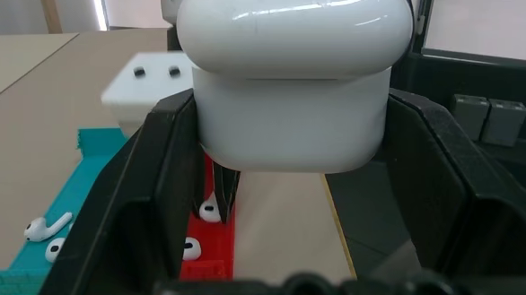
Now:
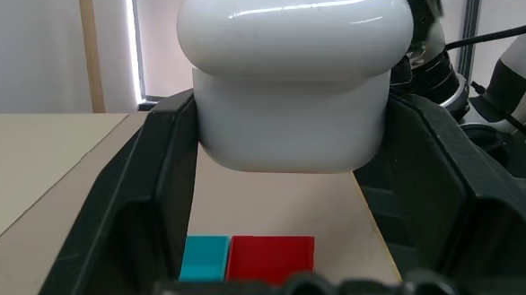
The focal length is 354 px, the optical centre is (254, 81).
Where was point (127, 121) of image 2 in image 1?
[77, 39]
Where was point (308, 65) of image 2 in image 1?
on the gripper
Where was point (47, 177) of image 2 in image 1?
out of view
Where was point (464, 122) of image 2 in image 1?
hidden
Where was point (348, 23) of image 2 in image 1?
moved
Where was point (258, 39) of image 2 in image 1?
moved
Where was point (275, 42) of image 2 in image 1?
moved
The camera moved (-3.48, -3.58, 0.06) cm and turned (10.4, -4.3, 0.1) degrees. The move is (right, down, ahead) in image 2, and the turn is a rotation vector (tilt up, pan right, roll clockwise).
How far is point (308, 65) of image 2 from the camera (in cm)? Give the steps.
Match in image 1: it moves with the camera, so can't triangulate
Estimated depth ≈ 7.5 cm
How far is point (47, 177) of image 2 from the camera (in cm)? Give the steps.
Match in image 1: out of view, so can't triangulate
Estimated depth ≈ 48.6 cm
